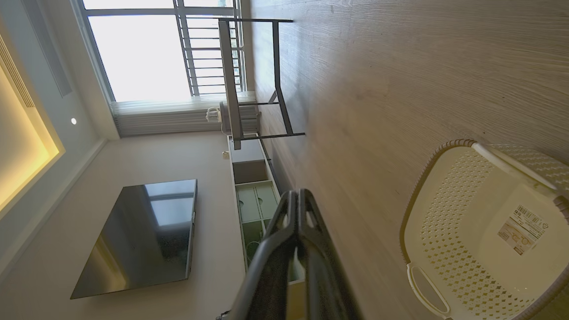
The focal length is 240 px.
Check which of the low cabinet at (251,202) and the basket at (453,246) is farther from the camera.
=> the low cabinet
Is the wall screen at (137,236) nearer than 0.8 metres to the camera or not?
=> No.
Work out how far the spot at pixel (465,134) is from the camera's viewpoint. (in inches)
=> Close to 19.1 inches.
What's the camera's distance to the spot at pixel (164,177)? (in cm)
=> 258.9 centimetres or so.
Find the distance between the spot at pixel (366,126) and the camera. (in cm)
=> Its depth is about 86.6 centimetres.
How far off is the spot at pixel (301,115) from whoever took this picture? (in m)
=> Looks like 1.643 metres.
